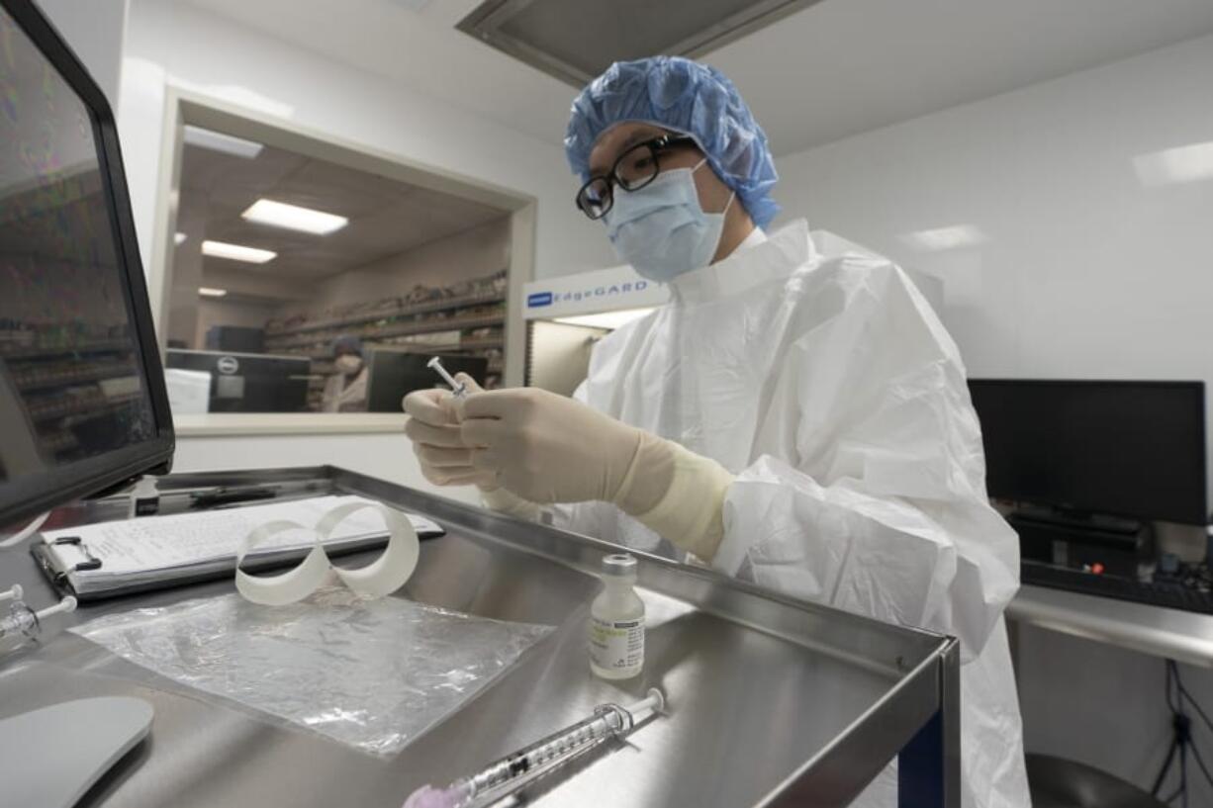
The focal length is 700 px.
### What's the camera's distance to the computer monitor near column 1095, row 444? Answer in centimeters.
121.9

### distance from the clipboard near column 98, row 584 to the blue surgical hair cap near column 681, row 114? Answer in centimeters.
68.5

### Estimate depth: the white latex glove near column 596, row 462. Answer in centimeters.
56.8

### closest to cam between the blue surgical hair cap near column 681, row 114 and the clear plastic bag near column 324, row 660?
clear plastic bag

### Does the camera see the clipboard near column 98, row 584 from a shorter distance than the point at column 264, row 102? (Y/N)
Y

